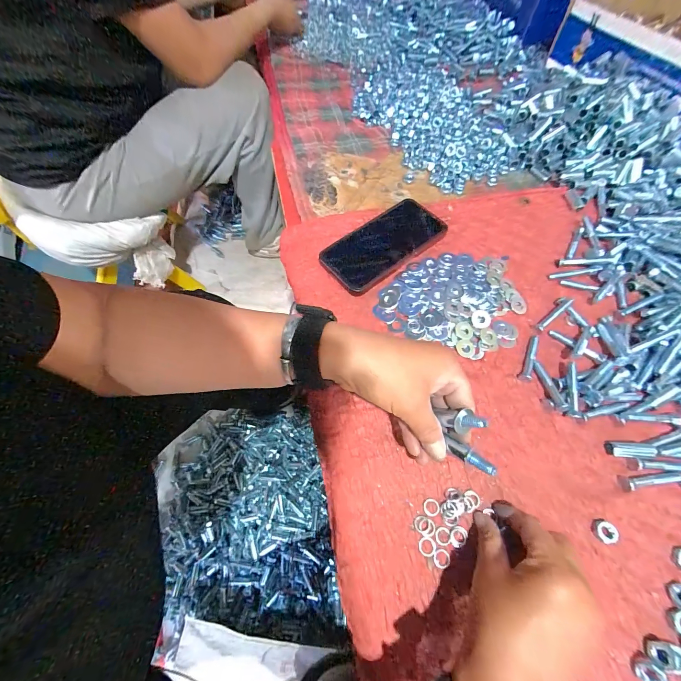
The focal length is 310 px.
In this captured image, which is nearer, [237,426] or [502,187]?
[502,187]

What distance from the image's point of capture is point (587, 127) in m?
0.47

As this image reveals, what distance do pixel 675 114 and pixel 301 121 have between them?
1.927ft

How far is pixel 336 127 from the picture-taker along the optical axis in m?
0.54

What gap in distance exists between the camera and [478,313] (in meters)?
0.36

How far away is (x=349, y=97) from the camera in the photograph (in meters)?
0.59

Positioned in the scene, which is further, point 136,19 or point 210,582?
point 210,582

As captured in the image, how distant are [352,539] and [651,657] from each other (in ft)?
0.77

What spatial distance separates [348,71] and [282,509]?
91.2 centimetres

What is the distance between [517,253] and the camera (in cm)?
40.9

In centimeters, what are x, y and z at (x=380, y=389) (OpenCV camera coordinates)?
(3.0, 3.6, 22.5)

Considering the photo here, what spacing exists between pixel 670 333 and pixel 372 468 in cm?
34.2

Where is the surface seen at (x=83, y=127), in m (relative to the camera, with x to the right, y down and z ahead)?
(-0.432, -0.358, 0.516)

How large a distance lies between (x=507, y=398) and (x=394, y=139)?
17.60 inches

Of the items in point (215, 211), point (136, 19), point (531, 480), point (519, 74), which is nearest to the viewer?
point (531, 480)

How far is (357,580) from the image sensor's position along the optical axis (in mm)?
258

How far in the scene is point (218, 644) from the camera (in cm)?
52.8

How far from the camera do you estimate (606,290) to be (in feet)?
1.22

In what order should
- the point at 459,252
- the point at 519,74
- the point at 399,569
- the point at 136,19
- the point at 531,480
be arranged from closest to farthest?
1. the point at 399,569
2. the point at 531,480
3. the point at 459,252
4. the point at 136,19
5. the point at 519,74

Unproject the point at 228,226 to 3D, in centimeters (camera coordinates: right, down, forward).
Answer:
(-37.5, -38.0, 102.6)

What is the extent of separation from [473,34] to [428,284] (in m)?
0.73

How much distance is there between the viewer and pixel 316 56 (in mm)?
703

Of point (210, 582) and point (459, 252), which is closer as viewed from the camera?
point (459, 252)
